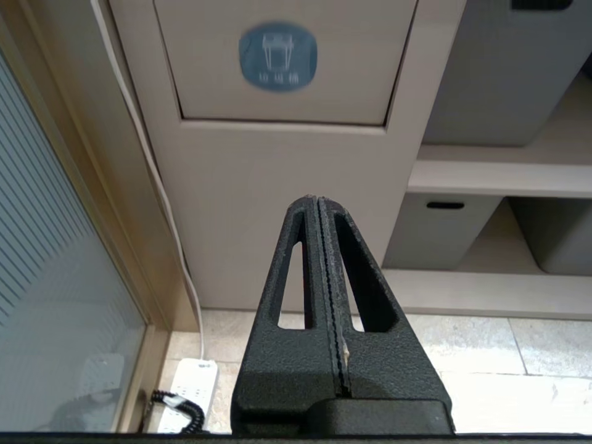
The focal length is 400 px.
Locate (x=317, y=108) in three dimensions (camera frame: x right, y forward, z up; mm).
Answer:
(29, 559, 158)

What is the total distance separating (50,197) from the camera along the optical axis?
505 millimetres

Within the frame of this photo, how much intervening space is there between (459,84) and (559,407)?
0.727m

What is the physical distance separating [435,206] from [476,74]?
29.9cm

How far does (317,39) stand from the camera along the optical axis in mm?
478

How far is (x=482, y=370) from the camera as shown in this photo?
907 mm

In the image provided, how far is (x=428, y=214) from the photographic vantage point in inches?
34.04

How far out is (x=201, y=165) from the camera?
63.7cm

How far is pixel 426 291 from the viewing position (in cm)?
99.0

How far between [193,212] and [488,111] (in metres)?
0.536

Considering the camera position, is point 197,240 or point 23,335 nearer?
point 23,335

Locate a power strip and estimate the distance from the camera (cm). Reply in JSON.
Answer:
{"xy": [189, 385], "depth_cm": 84.2}

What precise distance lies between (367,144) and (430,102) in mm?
104

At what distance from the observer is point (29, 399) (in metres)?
0.491

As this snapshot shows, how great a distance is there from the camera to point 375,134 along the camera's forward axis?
573mm

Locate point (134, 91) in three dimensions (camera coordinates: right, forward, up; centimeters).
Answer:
(-21.6, 52.4, 17.4)

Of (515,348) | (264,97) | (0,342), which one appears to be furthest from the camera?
(515,348)

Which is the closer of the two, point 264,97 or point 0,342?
point 0,342
